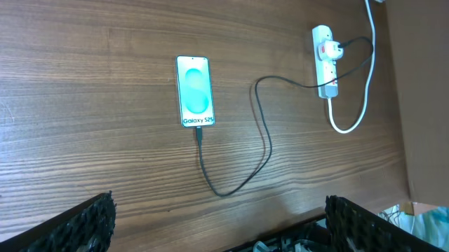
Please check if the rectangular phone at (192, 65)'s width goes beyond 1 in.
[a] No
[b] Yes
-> b
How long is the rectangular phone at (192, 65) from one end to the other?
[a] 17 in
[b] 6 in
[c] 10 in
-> b
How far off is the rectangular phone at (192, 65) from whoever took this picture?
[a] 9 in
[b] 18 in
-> b
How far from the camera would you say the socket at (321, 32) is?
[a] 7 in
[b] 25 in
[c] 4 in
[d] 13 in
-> b
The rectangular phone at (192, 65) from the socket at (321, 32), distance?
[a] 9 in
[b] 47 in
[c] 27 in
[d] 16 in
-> d
